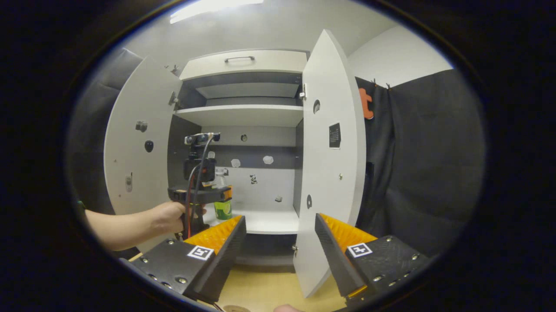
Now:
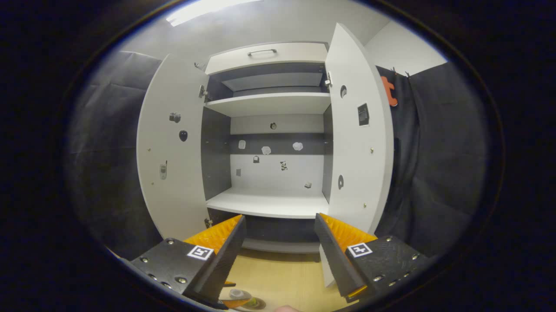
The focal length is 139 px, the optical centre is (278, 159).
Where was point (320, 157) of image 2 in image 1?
[291, 172]
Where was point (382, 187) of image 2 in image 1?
[352, 217]
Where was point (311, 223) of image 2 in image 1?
[283, 237]
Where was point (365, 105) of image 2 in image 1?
[337, 124]
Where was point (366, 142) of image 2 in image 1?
[335, 166]
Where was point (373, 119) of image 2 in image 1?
[344, 141]
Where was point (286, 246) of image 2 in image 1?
[259, 261]
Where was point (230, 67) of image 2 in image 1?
[204, 74]
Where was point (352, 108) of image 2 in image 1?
[324, 127]
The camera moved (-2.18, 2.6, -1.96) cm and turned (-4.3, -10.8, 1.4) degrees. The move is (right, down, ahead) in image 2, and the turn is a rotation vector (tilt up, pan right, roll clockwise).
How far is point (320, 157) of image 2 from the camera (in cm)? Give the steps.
Match in image 1: (291, 172)
Lens distortion: small
Without the rotation = (291, 172) rotated by (4.3, 10.8, -1.4) degrees = (318, 161)
Shift in y = 161 − 157 = 4 px, too small to triangulate
Estimated depth ≈ 69.8 cm
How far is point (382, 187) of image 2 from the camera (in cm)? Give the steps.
Match in image 1: (352, 217)
Lens distortion: too large to triangulate
Estimated depth ≈ 14.9 cm
